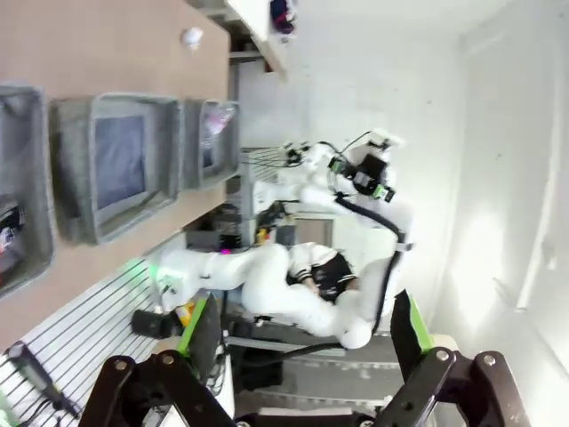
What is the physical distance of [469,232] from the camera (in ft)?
9.18

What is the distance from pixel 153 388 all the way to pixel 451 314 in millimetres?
3619

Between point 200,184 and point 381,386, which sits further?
point 381,386

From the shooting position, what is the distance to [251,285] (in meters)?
0.87

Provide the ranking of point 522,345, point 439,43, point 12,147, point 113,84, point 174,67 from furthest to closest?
point 439,43 → point 522,345 → point 174,67 → point 113,84 → point 12,147

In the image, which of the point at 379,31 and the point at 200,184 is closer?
the point at 200,184

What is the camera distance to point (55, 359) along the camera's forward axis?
1.696 ft

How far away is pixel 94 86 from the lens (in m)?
0.45

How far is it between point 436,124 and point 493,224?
4.251 feet

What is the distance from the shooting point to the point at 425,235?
3.39 metres

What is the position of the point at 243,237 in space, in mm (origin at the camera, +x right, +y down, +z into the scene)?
(-284, 122, 2100)

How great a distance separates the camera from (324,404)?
2.90m

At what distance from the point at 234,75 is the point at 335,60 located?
111.0 cm

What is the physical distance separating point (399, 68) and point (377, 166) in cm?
291.6

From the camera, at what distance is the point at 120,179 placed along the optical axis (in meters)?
0.55

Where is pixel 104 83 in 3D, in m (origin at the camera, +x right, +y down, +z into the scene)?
(-0.318, -0.236, 0.466)

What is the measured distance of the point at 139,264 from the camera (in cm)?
86.6

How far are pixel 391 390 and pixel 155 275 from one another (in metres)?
3.11

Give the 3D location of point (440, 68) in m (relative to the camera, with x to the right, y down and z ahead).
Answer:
(1.637, -1.598, 2.906)

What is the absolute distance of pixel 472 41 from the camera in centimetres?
253.1

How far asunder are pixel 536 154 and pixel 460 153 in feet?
4.67

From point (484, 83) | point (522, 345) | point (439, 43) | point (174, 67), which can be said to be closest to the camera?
point (174, 67)
